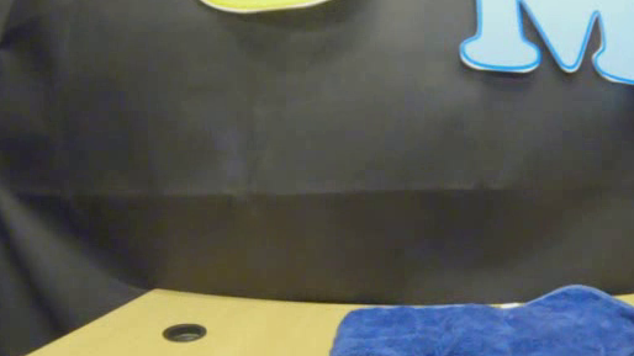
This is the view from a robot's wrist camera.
Quick one: depth of point column 595, row 335?
=> I'd say 309 mm.
Any idea how far point column 297, row 70 is from point column 596, row 129?
=> ~467 mm
Relative to the camera, is point column 138, row 35 nearer than point column 596, row 129? (yes/no)
=> no
